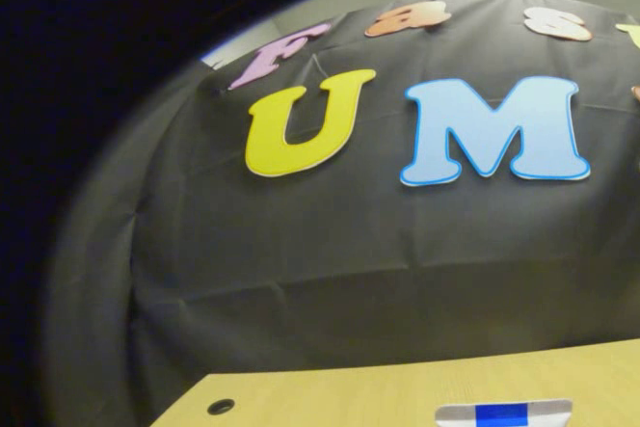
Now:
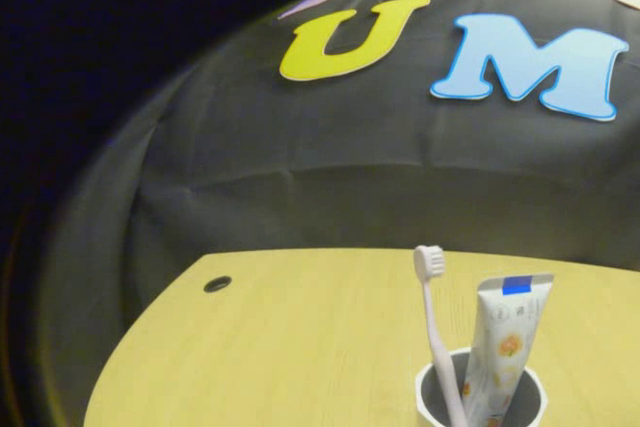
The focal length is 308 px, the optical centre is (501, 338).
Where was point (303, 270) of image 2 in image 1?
[306, 391]
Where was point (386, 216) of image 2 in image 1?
[385, 326]
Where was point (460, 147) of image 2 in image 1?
[443, 242]
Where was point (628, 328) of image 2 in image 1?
out of view
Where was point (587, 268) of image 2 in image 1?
[607, 344]
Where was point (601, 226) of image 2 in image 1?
[610, 296]
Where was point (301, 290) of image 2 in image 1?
[304, 414]
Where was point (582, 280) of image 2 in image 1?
[606, 358]
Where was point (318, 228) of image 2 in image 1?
[317, 345]
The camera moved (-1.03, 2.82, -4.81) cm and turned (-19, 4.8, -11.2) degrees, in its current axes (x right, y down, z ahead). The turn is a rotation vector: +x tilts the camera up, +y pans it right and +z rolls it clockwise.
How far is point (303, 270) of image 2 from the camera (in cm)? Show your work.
Match in image 1: (306, 391)
Lens distortion: too large to triangulate
Depth ~ 45.2 cm
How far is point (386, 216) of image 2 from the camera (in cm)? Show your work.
Match in image 1: (385, 326)
Lens distortion: too large to triangulate
Depth ~ 52.8 cm
